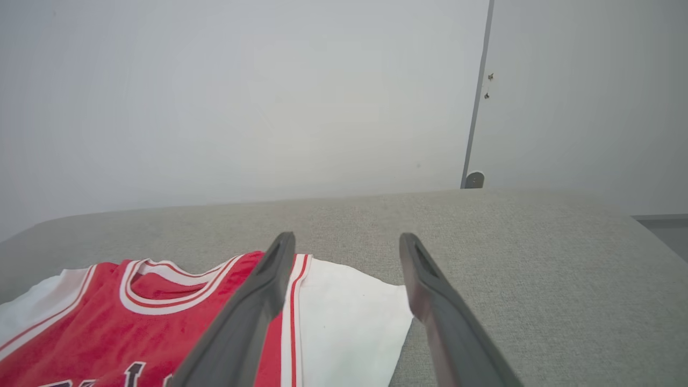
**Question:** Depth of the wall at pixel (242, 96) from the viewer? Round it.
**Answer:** 0.52 m

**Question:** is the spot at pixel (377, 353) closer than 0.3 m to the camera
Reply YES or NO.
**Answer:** YES

